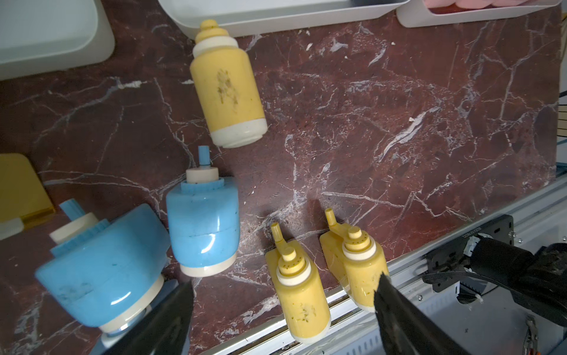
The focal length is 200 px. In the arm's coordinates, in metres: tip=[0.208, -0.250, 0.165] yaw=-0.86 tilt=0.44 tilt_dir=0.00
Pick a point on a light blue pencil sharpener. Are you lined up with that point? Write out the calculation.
Light blue pencil sharpener: pixel (201, 201)
Going straight down, the gripper lands at: (246, 202)
Gap right in the image ≈ -0.041 m
Gap up in the image ≈ 0.026 m
Image right, in the arm's axes = (cos(yaw), sin(yaw)) = (cos(-0.86), sin(-0.86)) = (0.652, -0.758)
Image up, in the arm's axes = (-sin(yaw), cos(yaw)) = (0.758, 0.652)
Move = gap right × image right + gap up × image up = -0.041 × (0.652, -0.758) + 0.026 × (0.758, 0.652) = (-0.007, 0.048) m
Target = tip + move = (0.208, -0.250) + (-0.007, 0.048) = (0.201, -0.202) m
Length of the move = √((-0.007)² + 0.048²) = 0.049 m
Lined up (within 0.02 m)? 0.049 ≥ 0.02, so no
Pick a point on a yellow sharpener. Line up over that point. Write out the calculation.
Yellow sharpener: pixel (296, 279)
Going straight down, the gripper lands at: (246, 202)
Gap right in the image ≈ 0.036 m
Gap up in the image ≈ -0.051 m
Image right, in the arm's axes = (cos(yaw), sin(yaw)) = (cos(-0.86), sin(-0.86)) = (0.652, -0.758)
Image up, in the arm's axes = (-sin(yaw), cos(yaw)) = (0.758, 0.652)
Move = gap right × image right + gap up × image up = 0.036 × (0.652, -0.758) + (-0.051) × (0.758, 0.652) = (-0.015, -0.061) m
Target = tip + move = (0.208, -0.250) + (-0.015, -0.061) = (0.193, -0.311) m
Length of the move = √((-0.015)² + (-0.061)²) = 0.063 m
Lined up before the move (within 0.02 m)? 0.063 ≥ 0.02, so no
